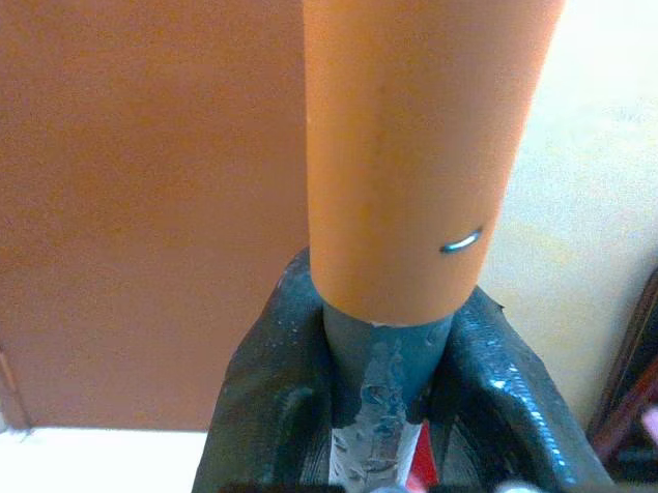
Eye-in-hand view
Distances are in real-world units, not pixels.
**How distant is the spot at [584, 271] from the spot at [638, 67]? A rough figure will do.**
374mm

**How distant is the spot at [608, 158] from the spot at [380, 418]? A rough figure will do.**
806mm

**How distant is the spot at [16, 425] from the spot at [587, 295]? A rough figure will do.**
1255mm

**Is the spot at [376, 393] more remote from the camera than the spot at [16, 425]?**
no

